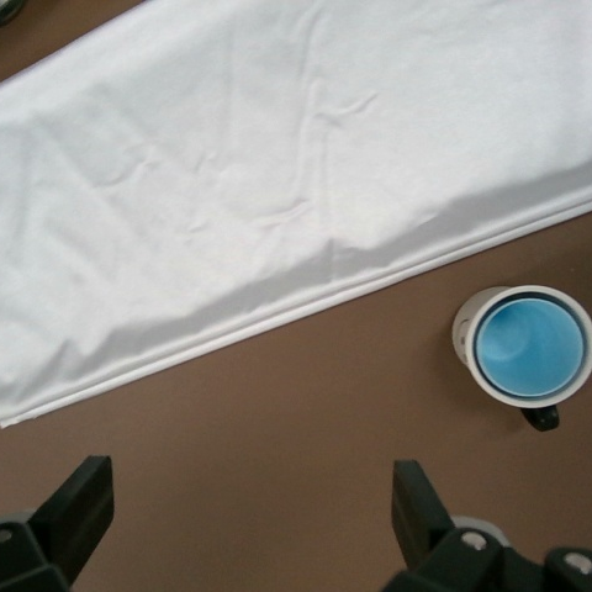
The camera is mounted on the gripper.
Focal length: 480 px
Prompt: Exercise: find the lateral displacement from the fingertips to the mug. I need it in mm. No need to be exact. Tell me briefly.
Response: For the mug: 227 millimetres right.

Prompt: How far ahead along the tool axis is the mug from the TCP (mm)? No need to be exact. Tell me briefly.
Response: It's 267 millimetres.

